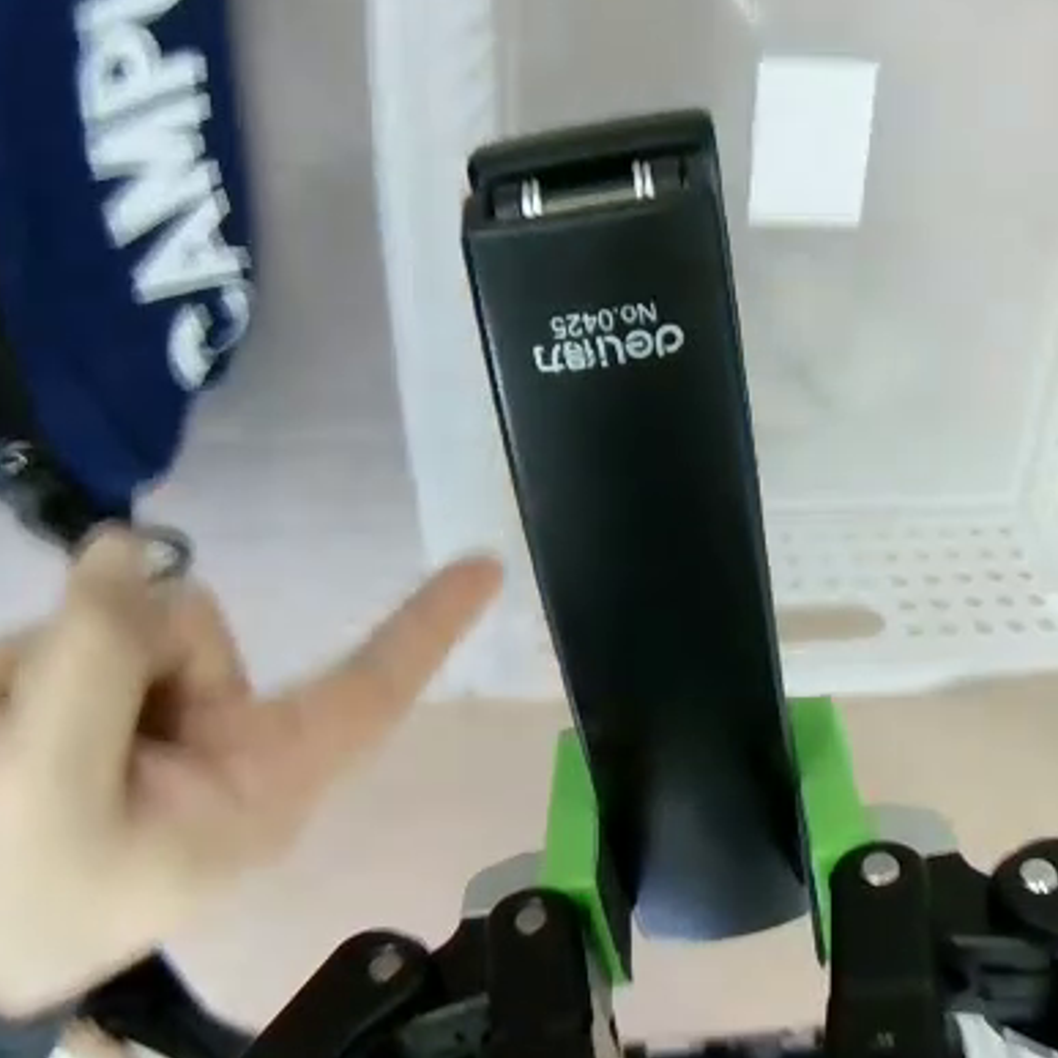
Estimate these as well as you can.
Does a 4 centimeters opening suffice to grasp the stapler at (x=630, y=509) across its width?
yep
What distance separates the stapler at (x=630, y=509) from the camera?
109 millimeters
